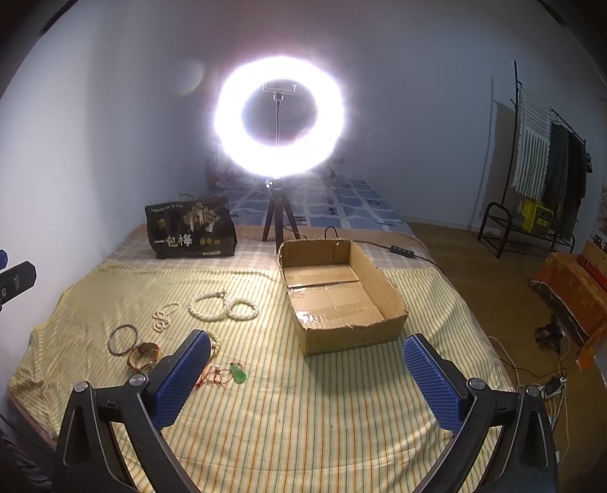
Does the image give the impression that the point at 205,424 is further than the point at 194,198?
No

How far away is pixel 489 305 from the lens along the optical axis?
3.120ft

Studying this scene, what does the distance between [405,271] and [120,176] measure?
35.52 inches

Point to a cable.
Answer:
[404,252]

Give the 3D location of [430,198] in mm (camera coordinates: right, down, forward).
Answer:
(1088, -569, 1770)

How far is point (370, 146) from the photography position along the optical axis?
5.190ft

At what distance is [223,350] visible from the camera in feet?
1.07

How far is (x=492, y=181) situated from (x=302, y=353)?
92.79 inches

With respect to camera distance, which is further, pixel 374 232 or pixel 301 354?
pixel 374 232

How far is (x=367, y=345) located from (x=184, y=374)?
0.31 metres

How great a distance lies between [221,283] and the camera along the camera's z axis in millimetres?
464

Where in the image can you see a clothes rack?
(546,159)

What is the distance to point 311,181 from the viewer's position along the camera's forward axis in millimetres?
1264

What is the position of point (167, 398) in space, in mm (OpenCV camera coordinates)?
(-50, 48, 62)

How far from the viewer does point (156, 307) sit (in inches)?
15.21

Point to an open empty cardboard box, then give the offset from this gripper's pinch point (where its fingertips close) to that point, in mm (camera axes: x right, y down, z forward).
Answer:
(338, 296), offset (61, 27, 315)

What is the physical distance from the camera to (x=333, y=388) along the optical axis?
0.915 feet

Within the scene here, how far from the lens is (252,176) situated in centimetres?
122.0

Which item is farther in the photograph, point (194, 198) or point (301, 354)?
point (194, 198)

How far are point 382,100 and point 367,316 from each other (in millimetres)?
1709
